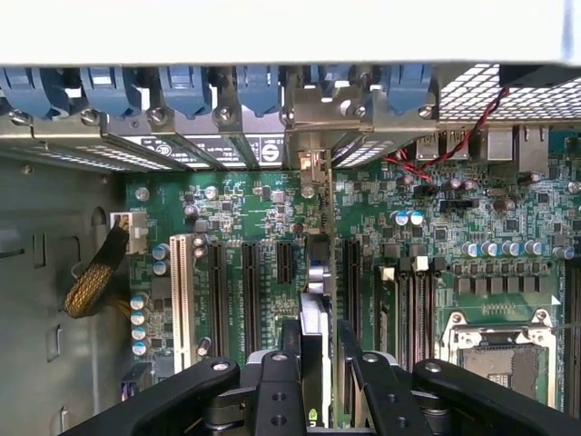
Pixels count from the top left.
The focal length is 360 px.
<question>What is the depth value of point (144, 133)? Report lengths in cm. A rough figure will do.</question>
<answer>11 centimetres</answer>
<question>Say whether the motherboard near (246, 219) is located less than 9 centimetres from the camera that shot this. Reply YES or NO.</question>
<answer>NO</answer>
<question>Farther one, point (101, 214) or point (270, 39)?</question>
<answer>point (101, 214)</answer>
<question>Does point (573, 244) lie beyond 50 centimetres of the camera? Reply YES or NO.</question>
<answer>NO</answer>
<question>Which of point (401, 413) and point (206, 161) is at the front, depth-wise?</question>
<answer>point (401, 413)</answer>
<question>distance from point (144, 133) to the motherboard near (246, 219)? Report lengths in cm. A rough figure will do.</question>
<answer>11 centimetres</answer>
